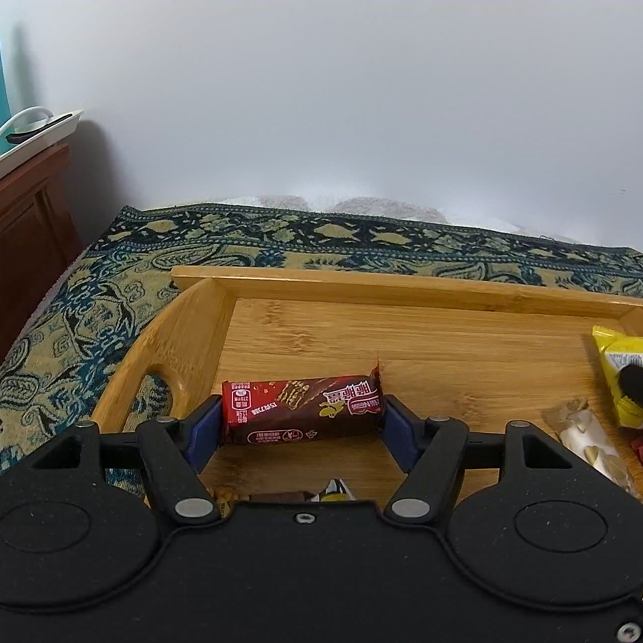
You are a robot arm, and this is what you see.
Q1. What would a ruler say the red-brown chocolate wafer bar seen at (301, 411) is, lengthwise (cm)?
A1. 6.0 centimeters

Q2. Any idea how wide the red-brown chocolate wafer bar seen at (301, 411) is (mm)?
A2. 24 millimeters

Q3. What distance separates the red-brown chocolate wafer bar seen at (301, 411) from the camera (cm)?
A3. 13.2 centimeters

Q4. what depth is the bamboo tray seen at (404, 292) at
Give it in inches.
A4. 8.7 inches

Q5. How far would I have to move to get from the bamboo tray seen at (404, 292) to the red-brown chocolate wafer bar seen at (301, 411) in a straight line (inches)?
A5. 4.6 inches

